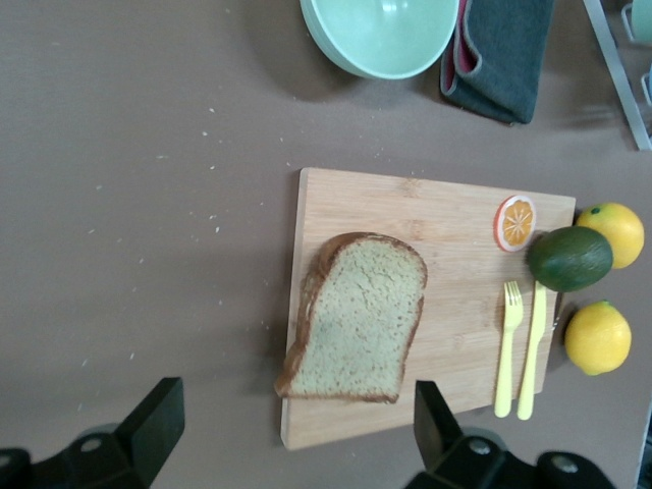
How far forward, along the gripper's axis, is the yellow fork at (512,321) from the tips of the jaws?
I'd say 9.5 in.
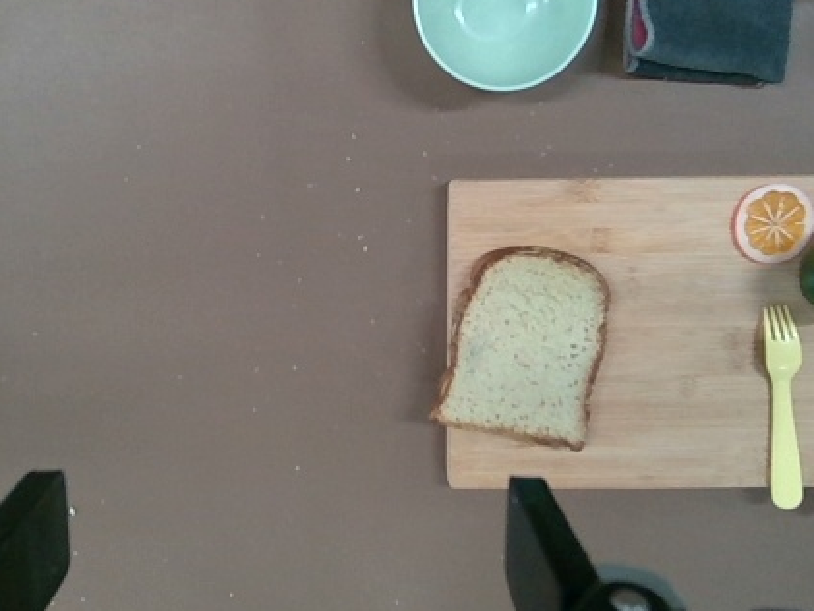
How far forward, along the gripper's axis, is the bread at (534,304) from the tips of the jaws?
I'd say 14.4 in.
